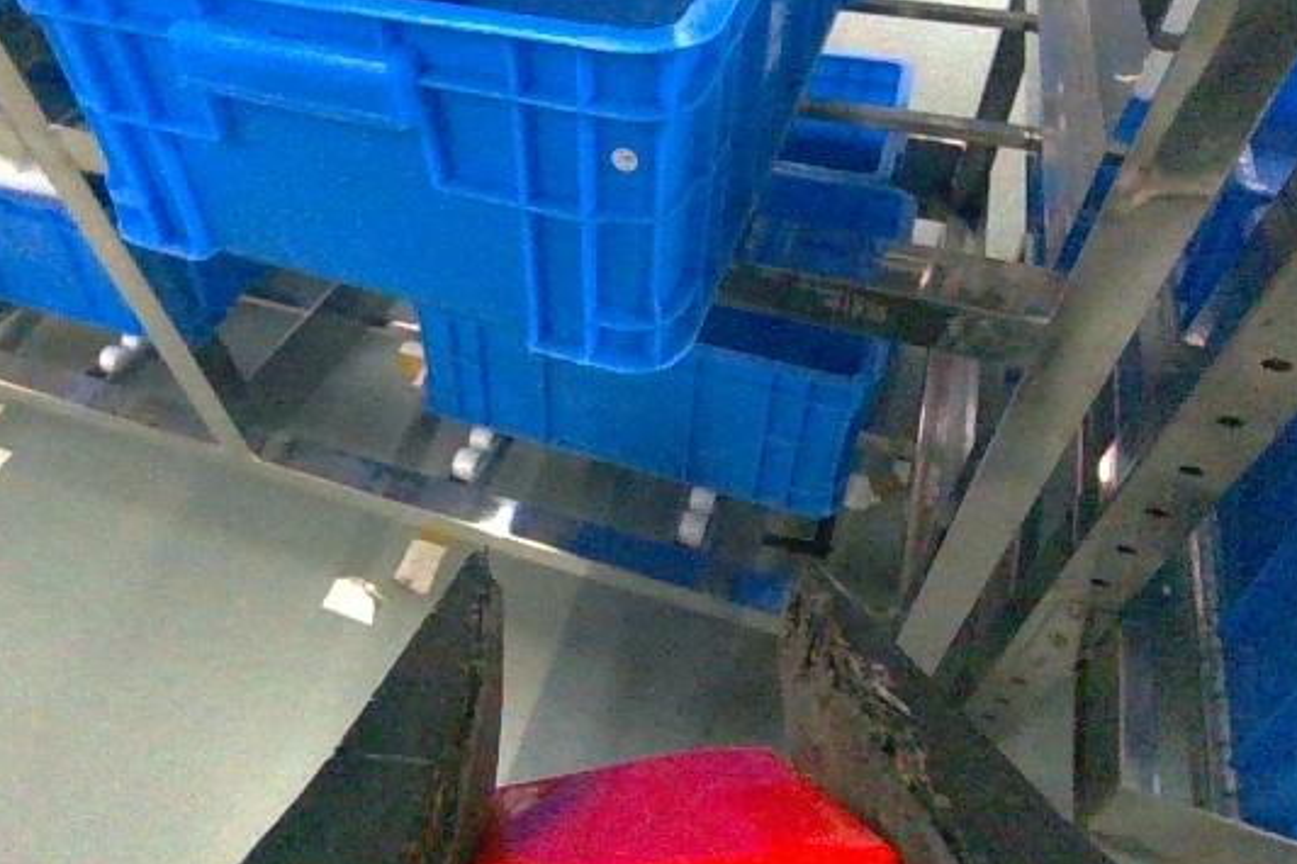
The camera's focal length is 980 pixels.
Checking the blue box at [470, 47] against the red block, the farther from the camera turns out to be the blue box.
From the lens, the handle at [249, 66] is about 37.9 centimetres away.
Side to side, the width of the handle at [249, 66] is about 2.7 centimetres.
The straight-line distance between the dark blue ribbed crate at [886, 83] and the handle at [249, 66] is 98.3 centimetres.
